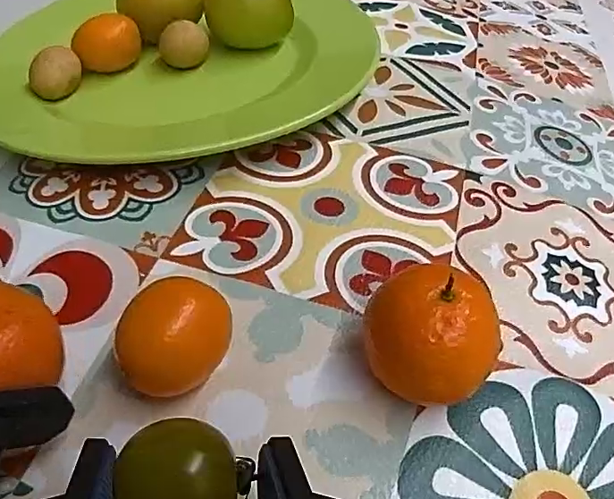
what's the real distance pixel x=249, y=67 to pixel x=488, y=234
In millimetres, please. Reply in plain English.
Answer: Between pixel x=249, y=67 and pixel x=488, y=234, the distance is 146 millimetres.
When you look at this picture and think about how far things are from the camera, which would you say is nearer, pixel x=249, y=67 or pixel x=488, y=234? Reply in plain English.
Answer: Weighing pixel x=249, y=67 against pixel x=488, y=234 for camera distance, the nearer is pixel x=488, y=234.
Please tell me whether pixel x=569, y=402 or pixel x=87, y=489 is farther from the camera. Reply in plain English.
Answer: Between pixel x=569, y=402 and pixel x=87, y=489, the object deeper in the scene is pixel x=569, y=402.
